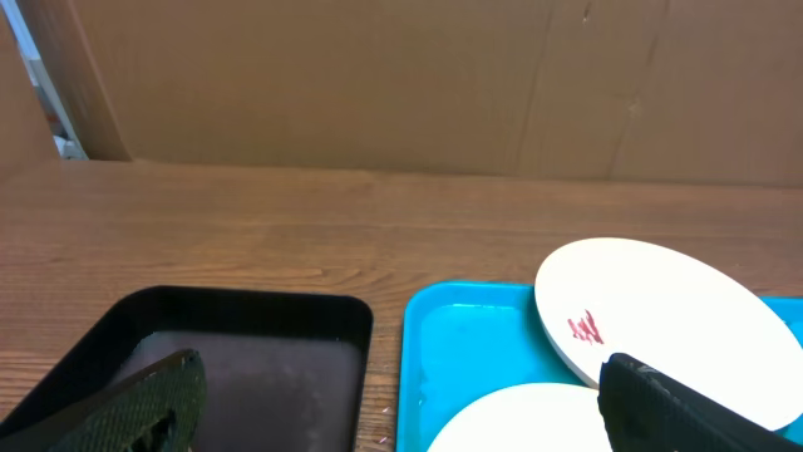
Query: Swinging the camera to the right, is the white plate at x=650, y=306 lost from view later or earlier than the middle of the current shot? Return JSON.
Result: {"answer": "later"}
Query: If this photo were rotated 360 degrees, which side would the white plate at x=650, y=306 be on, left or right? Return JSON.
Result: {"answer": "right"}
